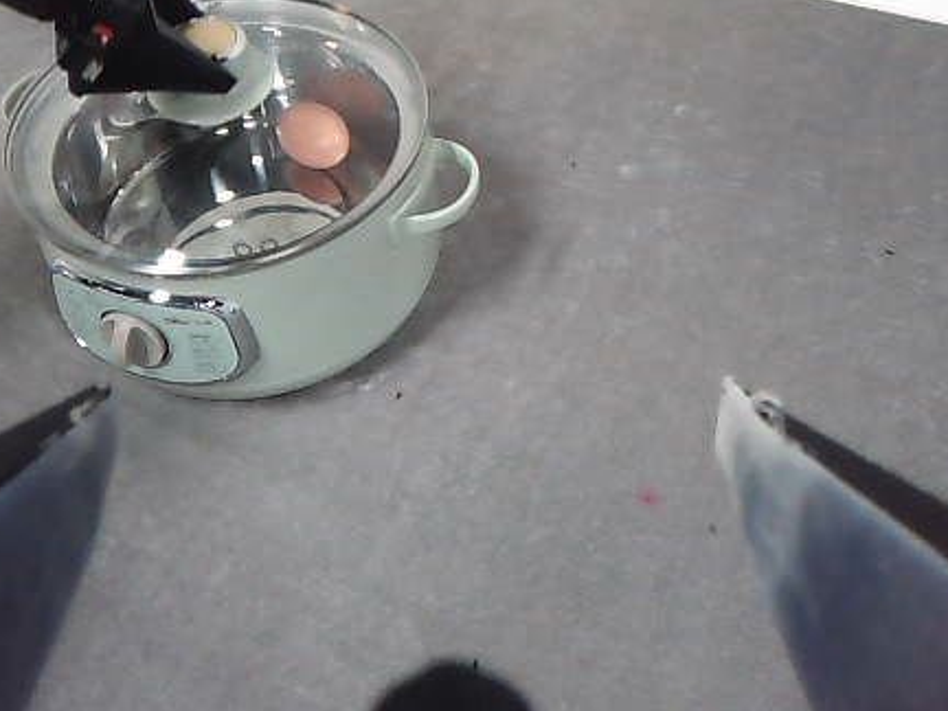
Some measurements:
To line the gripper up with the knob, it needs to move 161 millimeters left.
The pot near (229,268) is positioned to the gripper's left.
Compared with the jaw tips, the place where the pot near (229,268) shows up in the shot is higher.
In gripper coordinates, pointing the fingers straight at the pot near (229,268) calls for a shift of 106 millimeters left and 132 millimeters down.
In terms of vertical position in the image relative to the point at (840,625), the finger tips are further up.
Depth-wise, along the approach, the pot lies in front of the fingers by 345 millimeters.
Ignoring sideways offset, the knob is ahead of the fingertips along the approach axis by 357 millimeters.
